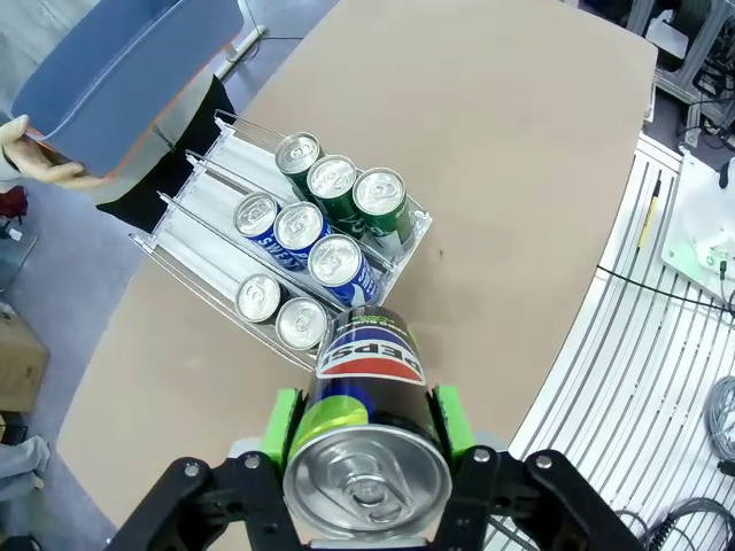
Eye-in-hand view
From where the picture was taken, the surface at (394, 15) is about 647 mm away.
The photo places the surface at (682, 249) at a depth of 560 mm.
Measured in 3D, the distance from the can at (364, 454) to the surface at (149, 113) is 428 mm.
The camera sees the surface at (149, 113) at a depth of 380 mm.
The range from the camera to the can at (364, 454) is 106 mm.
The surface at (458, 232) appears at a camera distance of 520 mm.
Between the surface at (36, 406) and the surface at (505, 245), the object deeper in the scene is the surface at (36, 406).
